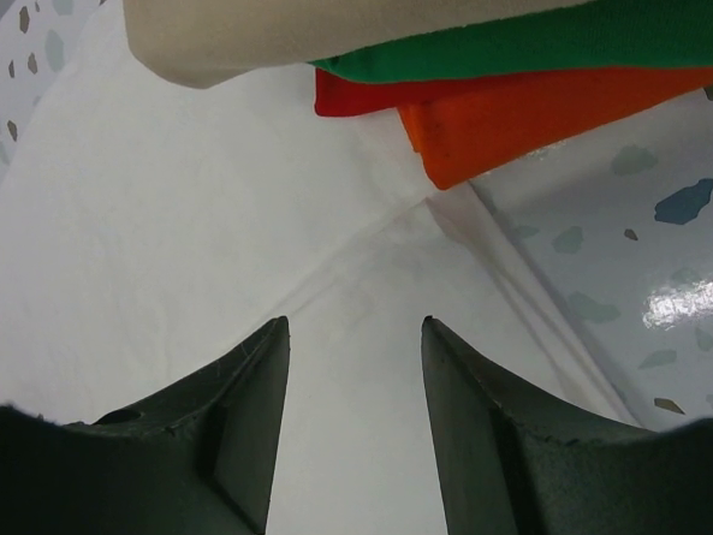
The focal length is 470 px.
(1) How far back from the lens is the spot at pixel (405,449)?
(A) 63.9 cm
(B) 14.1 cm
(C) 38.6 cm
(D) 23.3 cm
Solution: (D)
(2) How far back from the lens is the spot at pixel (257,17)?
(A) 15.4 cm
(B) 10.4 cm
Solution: (B)
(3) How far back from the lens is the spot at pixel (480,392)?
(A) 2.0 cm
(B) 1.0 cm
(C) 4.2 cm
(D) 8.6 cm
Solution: (D)
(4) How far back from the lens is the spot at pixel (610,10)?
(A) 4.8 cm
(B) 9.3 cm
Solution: (B)
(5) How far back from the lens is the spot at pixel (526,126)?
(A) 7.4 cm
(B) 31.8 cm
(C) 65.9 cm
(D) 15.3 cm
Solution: (D)
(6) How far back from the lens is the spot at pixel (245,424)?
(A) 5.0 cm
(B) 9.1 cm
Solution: (B)
